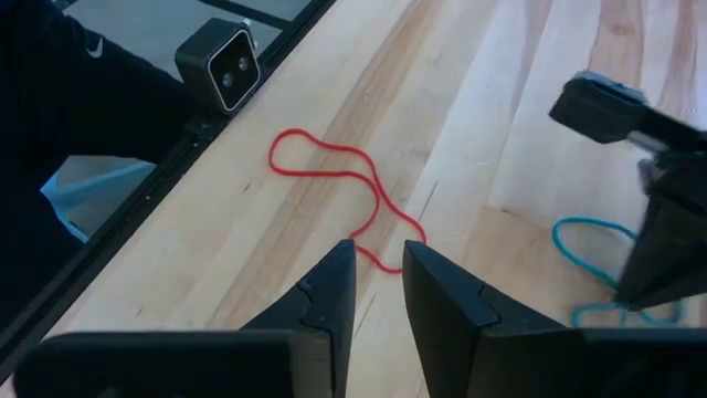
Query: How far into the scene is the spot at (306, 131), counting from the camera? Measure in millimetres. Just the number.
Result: 260
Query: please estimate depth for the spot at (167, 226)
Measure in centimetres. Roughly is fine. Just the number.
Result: 22
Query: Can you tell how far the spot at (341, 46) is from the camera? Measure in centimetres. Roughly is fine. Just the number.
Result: 31
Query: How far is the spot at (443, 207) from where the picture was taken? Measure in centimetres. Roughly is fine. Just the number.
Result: 23
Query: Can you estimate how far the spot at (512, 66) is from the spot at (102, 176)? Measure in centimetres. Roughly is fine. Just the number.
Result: 107
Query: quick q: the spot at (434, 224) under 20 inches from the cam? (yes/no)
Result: Yes
